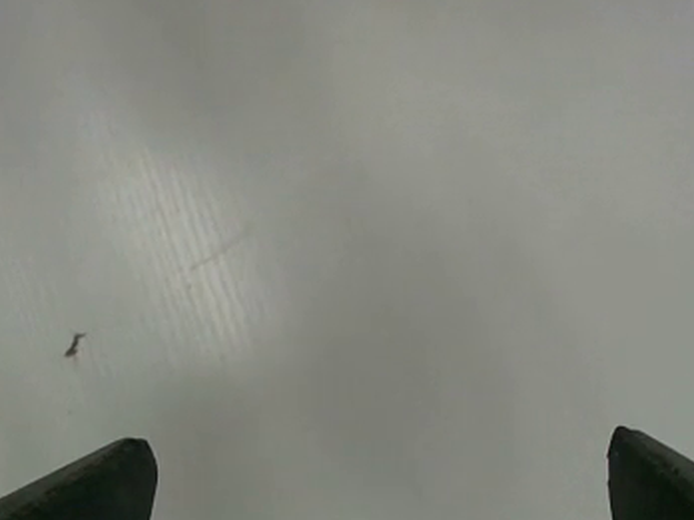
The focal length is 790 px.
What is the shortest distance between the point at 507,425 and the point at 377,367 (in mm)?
69

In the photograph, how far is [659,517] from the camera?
11.2 centimetres

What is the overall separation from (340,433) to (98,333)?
115 mm

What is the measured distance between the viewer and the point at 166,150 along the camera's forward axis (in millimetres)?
388

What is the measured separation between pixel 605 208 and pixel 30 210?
28.8cm

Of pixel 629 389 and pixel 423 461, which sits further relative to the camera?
pixel 629 389

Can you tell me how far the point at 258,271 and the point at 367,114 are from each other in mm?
104

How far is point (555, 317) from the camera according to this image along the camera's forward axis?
1.304ft

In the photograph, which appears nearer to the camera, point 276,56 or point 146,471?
point 146,471

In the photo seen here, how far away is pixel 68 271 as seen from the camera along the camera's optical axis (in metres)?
0.358

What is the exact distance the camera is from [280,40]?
422 millimetres

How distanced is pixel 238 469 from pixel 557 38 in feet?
0.985

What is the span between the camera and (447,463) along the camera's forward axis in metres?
0.360

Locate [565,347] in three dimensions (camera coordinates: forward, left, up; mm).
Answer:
(393, -111, -45)

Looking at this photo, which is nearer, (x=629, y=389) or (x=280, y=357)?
(x=280, y=357)

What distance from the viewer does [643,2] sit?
48.4 cm

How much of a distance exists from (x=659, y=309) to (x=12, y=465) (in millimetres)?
321

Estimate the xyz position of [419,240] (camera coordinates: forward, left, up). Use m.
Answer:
(0.398, -0.037, 0.009)

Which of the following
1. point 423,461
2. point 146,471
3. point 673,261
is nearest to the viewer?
point 146,471

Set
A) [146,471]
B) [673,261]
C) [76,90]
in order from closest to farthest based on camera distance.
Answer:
[146,471] → [76,90] → [673,261]

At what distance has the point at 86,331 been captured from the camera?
35.0cm

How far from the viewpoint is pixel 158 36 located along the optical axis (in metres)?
0.408

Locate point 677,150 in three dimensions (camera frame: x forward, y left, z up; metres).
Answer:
(0.451, -0.191, 0.063)
